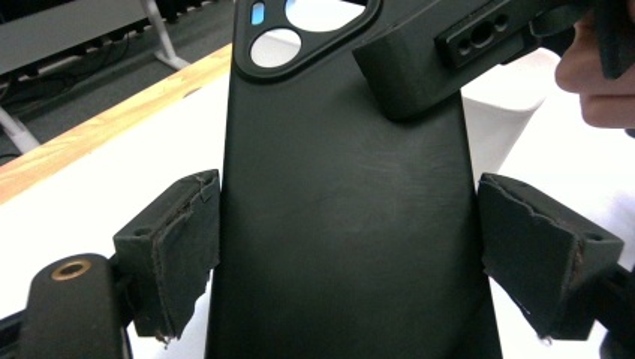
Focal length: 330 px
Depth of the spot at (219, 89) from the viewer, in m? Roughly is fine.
0.42 m
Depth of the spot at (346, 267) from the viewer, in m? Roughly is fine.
0.09 m
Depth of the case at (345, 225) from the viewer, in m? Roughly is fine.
0.09 m
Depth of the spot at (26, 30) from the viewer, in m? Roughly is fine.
1.24 m
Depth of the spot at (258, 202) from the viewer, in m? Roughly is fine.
0.09 m
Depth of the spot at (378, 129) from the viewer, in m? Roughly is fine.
0.10 m
